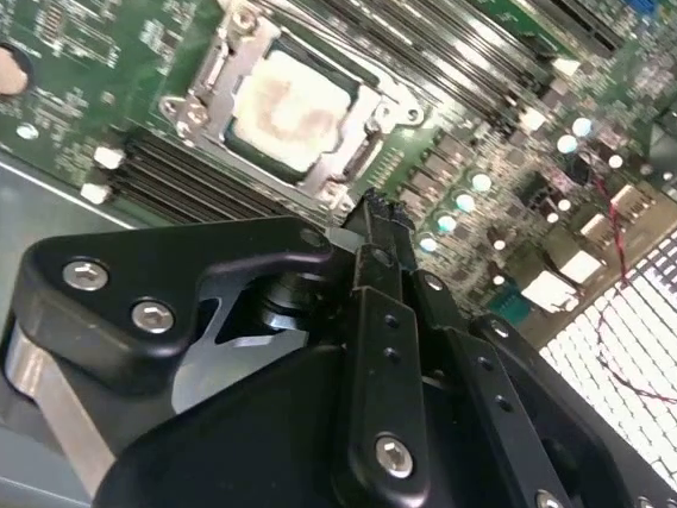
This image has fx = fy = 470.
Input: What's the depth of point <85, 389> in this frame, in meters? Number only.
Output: 0.067
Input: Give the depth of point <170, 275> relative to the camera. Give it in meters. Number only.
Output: 0.080
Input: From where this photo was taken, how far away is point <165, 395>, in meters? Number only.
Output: 0.072
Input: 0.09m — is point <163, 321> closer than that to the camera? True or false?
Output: true
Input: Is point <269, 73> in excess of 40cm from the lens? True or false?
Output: false
